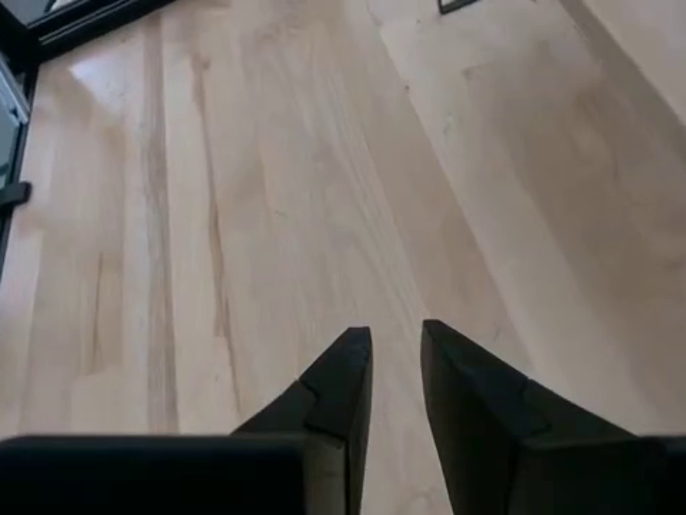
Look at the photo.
Prompt: Depth of pixel (247, 152) from the viewer? Round it.
Response: It's about 43 cm away.

Prompt: Which is the far one, pixel (470, 316) or pixel (433, 128)?
Response: It would be pixel (433, 128).

Prompt: how far away is pixel (349, 233) from the camera in this shot
Round it.
Response: 35 cm or so.

Prompt: Need to know the nearer one: pixel (499, 200) or pixel (473, 46).
Response: Pixel (499, 200) is closer.

